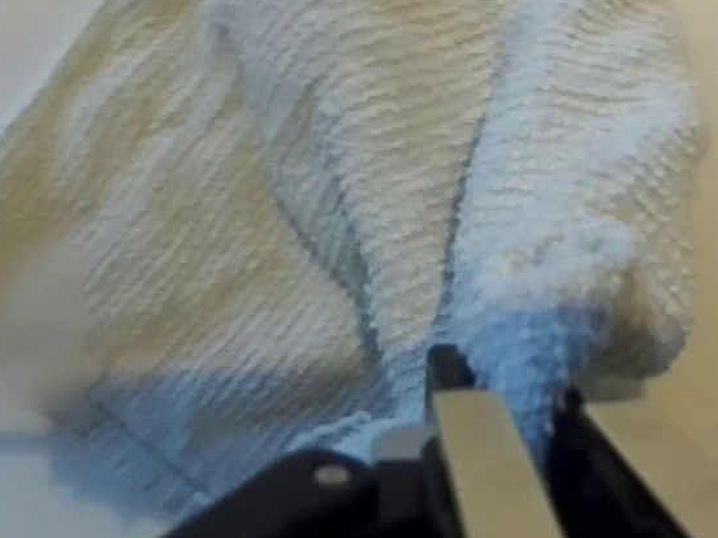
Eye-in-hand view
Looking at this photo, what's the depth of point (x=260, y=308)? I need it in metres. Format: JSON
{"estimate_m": 0.246}
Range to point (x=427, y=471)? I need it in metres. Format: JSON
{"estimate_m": 0.122}
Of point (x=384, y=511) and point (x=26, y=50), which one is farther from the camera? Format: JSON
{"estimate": "point (x=26, y=50)"}
